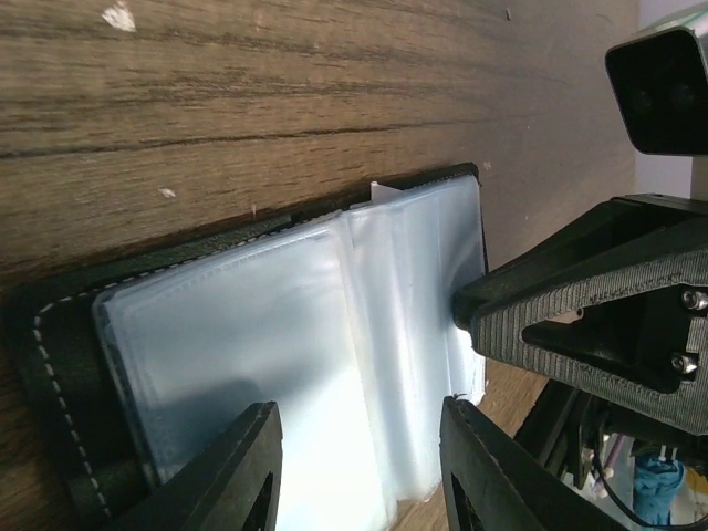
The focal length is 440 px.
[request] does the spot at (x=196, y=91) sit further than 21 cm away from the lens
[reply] no
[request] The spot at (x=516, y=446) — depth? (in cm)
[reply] 6.9
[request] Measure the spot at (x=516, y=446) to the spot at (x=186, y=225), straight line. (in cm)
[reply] 7.2
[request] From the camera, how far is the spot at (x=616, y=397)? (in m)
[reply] 0.138
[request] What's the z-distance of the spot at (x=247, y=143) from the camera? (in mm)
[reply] 96
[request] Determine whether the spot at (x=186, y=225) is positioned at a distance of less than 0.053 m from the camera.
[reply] no
